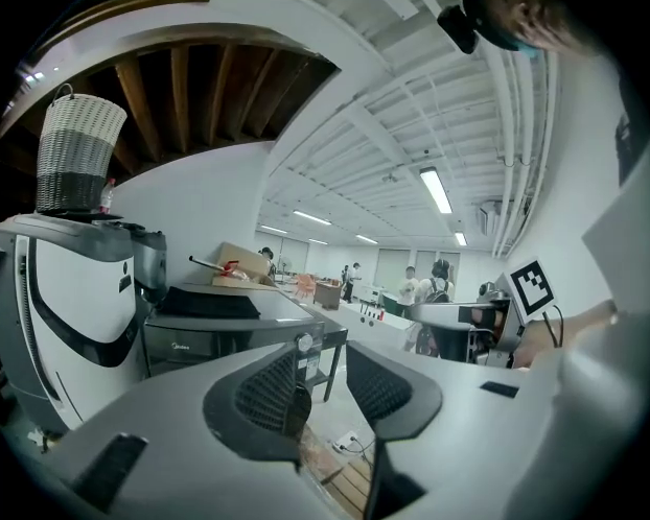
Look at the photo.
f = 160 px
[request] How far is the washing machine at x=232, y=318 from me, looking through this camera in m?
[reply] Roughly 0.45 metres.
[request] Could you tell me how far apart the surface at x=321, y=172 and the washing machine at x=232, y=318 really are in m?
[reply] Roughly 2.75 metres.
[request] Along the viewing direction, how far away is the surface at x=233, y=166 in m?
[reply] Roughly 1.51 metres.
